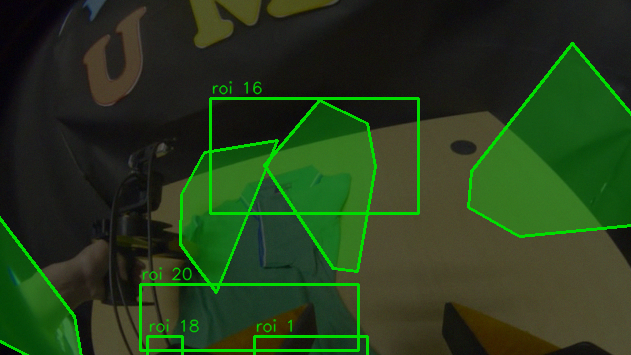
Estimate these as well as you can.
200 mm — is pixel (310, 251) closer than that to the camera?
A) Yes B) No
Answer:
B)
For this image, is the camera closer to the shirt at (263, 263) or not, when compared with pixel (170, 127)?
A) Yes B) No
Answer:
A)
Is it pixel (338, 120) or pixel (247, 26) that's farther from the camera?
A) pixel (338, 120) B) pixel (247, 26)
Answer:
A)
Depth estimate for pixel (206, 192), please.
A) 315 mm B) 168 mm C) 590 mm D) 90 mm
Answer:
C)
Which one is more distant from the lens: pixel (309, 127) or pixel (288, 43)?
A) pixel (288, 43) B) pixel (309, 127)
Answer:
B)
